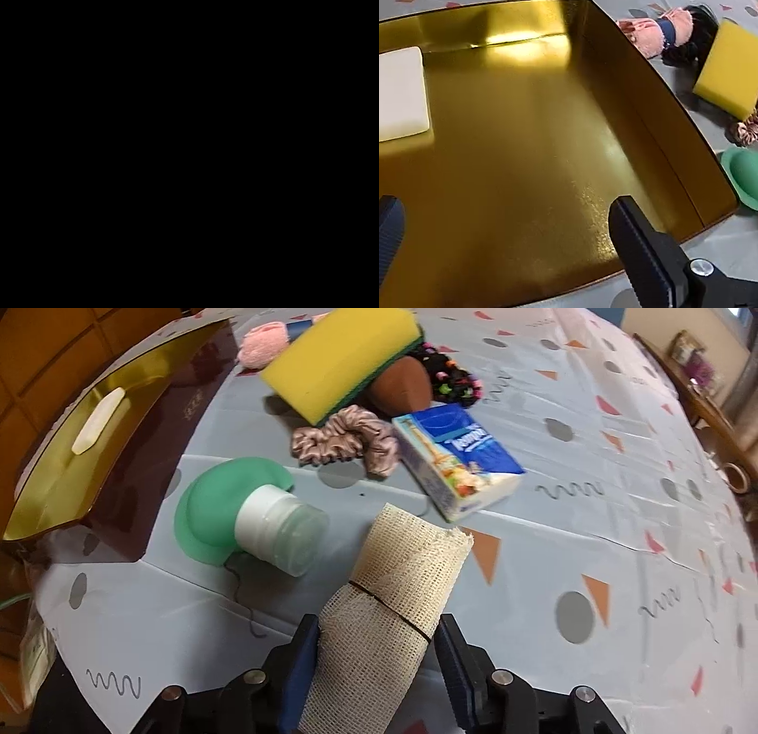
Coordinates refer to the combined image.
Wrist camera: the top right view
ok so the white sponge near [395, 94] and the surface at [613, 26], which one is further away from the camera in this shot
surface at [613, 26]
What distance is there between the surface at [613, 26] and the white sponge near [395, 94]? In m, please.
0.217
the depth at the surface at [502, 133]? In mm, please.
275
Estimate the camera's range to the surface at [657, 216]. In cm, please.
25.4
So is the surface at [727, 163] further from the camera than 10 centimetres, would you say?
Yes
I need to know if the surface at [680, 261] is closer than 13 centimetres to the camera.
Yes
